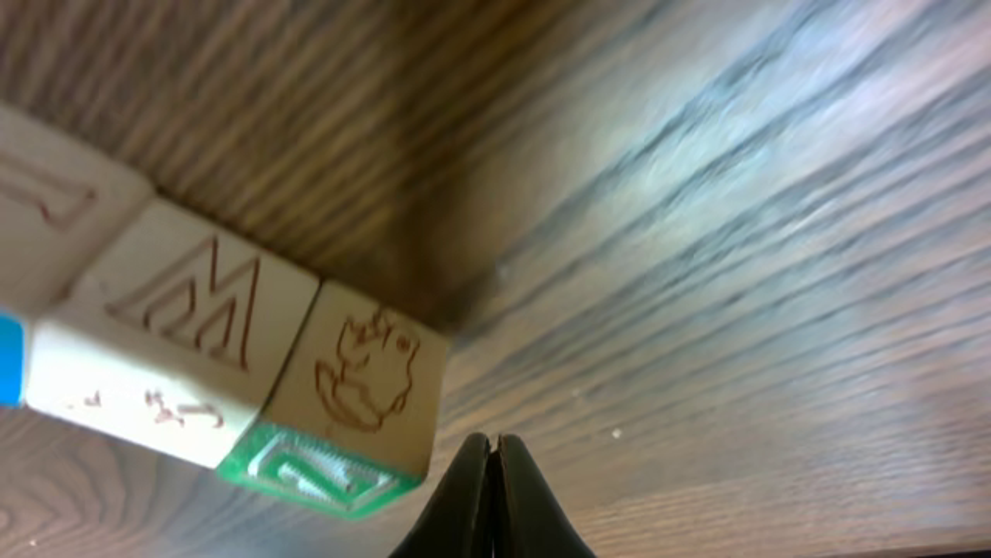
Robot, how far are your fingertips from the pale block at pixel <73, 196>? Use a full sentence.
Right now, the pale block at pixel <73, 196> is 81 mm from the gripper tips.
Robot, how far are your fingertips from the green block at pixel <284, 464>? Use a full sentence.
Right now, the green block at pixel <284, 464> is 36 mm from the gripper tips.
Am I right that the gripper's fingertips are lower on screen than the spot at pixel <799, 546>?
No.
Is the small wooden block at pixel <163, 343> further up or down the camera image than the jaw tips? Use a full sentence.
The small wooden block at pixel <163, 343> is further up in the camera image.
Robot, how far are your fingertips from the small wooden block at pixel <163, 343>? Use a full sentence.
Right now, the small wooden block at pixel <163, 343> is 58 mm from the gripper tips.
